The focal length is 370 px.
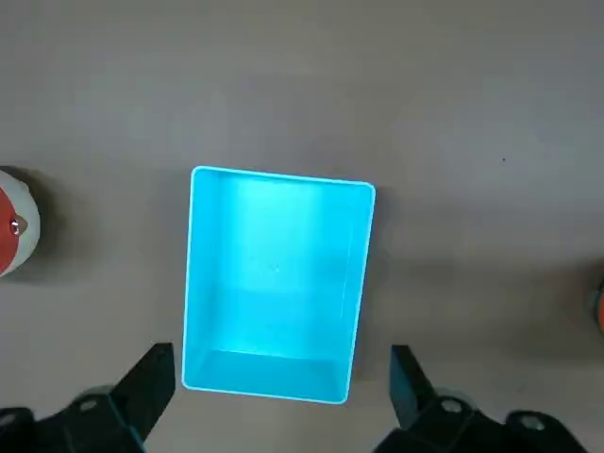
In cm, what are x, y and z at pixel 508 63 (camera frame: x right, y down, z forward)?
(30.5, -25.1, 54.1)

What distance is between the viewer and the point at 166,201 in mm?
580

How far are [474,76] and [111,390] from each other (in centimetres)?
60.5

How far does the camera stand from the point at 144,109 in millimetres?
557

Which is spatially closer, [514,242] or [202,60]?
[202,60]

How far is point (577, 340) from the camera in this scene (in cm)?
61.0

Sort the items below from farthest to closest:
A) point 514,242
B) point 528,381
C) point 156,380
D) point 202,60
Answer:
point 528,381, point 514,242, point 202,60, point 156,380

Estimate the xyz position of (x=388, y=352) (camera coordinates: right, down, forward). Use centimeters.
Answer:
(14.3, 20.4, 61.8)

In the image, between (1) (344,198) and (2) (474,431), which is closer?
(2) (474,431)

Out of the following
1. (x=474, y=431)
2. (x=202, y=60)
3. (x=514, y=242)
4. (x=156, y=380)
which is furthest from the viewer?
(x=514, y=242)

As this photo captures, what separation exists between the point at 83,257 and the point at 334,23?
0.54m

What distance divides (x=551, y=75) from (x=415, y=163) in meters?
0.24

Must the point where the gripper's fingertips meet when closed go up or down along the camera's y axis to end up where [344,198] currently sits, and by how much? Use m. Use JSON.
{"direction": "up", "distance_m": 0.103}

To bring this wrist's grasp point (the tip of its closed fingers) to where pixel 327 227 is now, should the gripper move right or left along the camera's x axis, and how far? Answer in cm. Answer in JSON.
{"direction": "right", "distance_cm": 4.5}

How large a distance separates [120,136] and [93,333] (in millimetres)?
334

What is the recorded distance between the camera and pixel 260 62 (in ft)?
1.79

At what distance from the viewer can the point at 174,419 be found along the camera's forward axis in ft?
2.10

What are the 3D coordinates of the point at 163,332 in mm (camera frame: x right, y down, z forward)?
(-236, 171, 616)

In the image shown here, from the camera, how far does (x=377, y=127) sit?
558 mm

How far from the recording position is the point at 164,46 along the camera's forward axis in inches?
21.36

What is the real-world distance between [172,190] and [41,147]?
0.21 meters

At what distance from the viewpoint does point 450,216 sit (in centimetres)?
57.9

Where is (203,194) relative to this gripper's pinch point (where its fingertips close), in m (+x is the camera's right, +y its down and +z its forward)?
(-0.132, -0.102, 0.355)

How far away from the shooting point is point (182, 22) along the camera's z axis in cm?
53.7

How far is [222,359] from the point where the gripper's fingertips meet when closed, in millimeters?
483

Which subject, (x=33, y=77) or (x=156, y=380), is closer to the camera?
(x=156, y=380)

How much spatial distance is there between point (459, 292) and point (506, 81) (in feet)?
1.09
